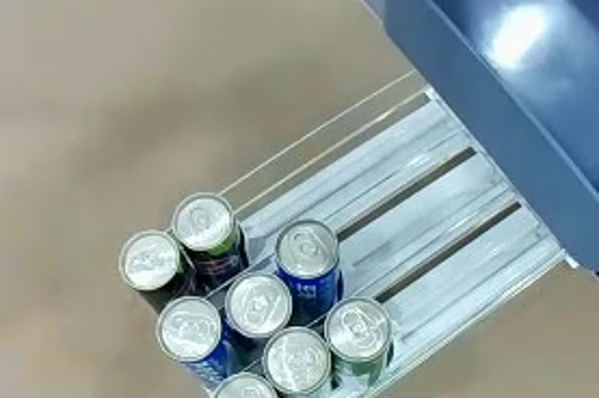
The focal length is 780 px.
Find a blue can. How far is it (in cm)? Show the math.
Position in the image: (305, 249)
Opposite edges: (279, 274), (339, 269)
Size in the image = sqrt((339 - 279)^2 + (274 - 269)^2) = 60 px
True size ≈ 4.8 cm
Depth = focal length * true size / size in the image = 780 * 4.8 / 60 = 62.4 cm
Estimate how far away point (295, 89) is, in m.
0.821
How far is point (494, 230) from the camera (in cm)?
77.2
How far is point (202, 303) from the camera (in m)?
0.591
